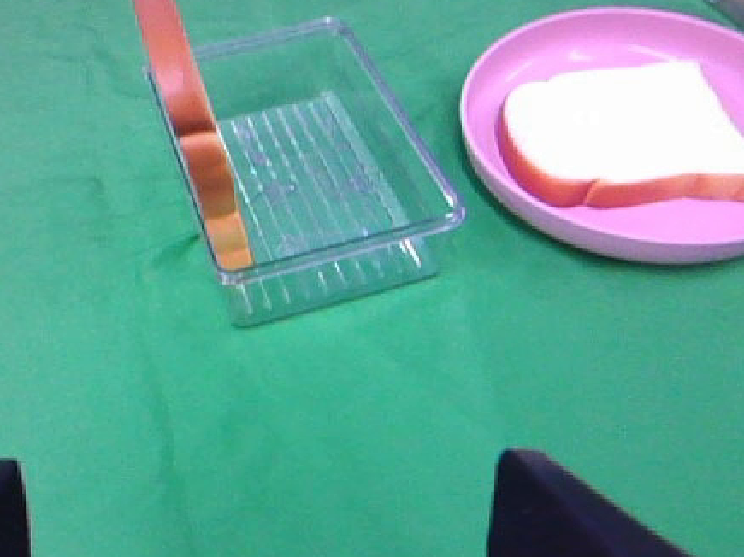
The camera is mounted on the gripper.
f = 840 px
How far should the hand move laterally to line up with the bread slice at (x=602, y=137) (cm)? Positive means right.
20.9
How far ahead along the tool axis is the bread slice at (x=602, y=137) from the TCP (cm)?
39.1
